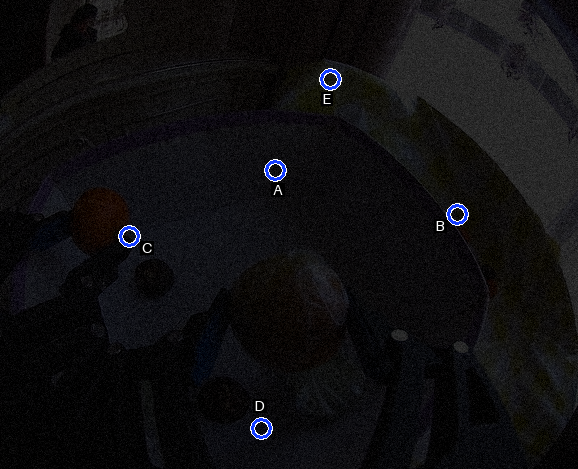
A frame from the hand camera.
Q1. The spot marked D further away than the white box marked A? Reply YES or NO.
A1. NO

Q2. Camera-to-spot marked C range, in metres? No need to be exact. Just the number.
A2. 0.20

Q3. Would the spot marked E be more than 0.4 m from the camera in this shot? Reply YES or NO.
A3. NO

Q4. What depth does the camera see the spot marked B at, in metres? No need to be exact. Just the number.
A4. 0.36

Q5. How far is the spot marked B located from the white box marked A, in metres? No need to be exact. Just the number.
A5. 0.38

